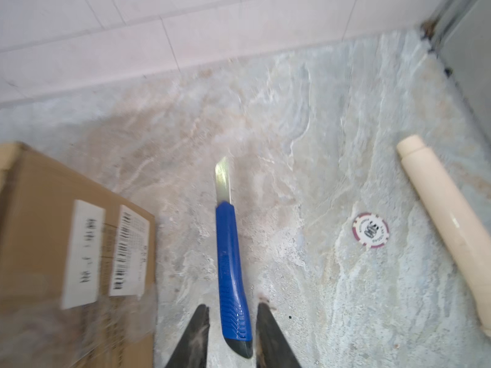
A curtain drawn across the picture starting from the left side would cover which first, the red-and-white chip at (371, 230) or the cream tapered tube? the red-and-white chip
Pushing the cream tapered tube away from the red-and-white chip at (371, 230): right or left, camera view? right
